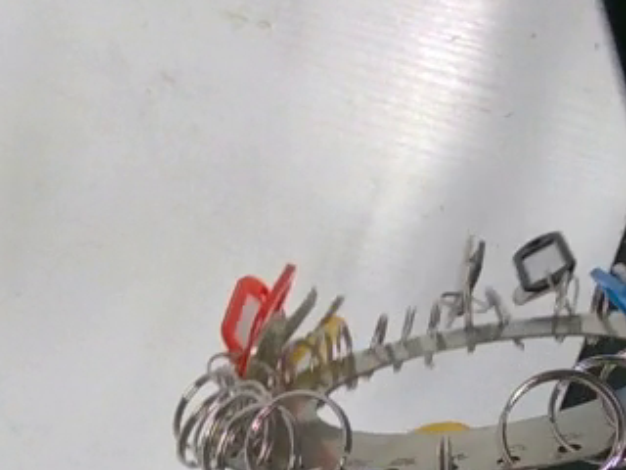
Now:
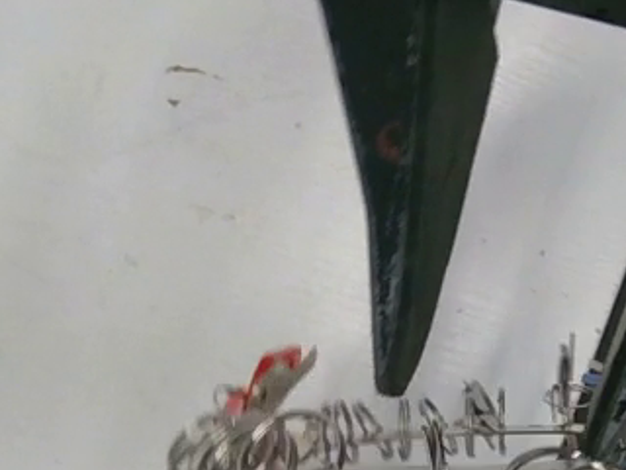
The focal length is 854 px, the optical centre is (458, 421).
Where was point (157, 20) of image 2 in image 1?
out of view
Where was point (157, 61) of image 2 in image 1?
out of view
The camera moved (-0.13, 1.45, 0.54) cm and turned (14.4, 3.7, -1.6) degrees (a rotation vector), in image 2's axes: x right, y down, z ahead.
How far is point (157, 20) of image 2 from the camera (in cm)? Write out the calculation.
Same point in image 1: out of view, so can't triangulate
Depth by eye ≈ 40.0 cm
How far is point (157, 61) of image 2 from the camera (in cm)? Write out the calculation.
Same point in image 1: out of view, so can't triangulate
Depth by eye ≈ 40.1 cm
